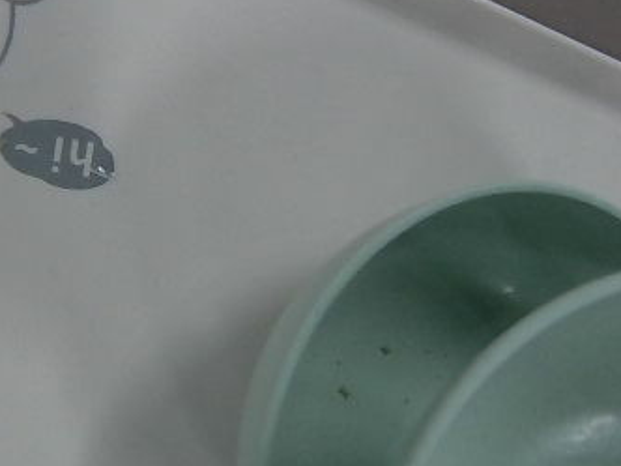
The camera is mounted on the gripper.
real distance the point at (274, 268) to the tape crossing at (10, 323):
Not in frame.
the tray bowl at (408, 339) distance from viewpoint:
0.245m.
